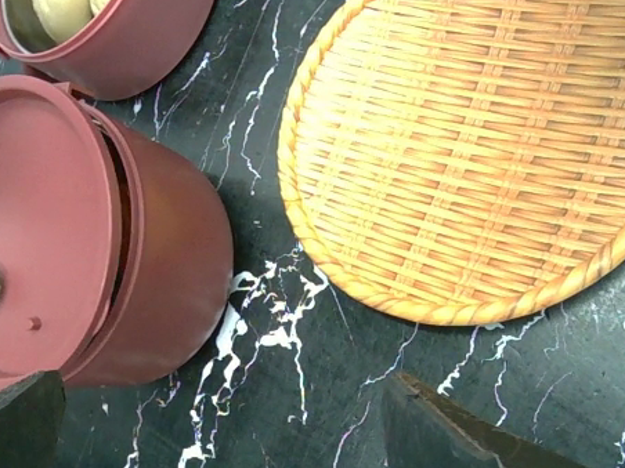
<question>Which side, left or right, should the arm veer to avoid clipping the lid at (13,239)?
[A] left [B] right</question>
<answer>B</answer>
<question>Is a small rightward camera yaw a good way to centre the lid?
[A] no [B] yes</question>
<answer>A</answer>
